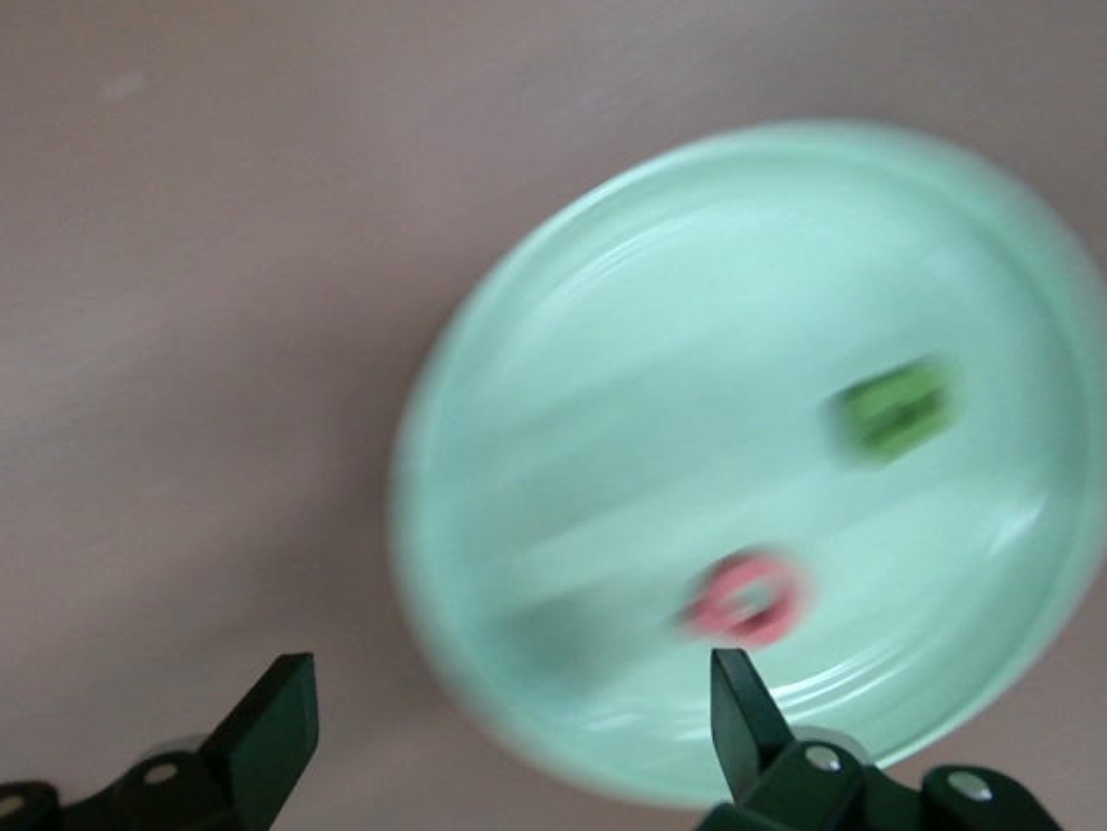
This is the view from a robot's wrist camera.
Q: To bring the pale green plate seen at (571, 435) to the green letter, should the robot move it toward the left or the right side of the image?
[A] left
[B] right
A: B
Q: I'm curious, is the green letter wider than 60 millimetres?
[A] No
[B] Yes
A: A
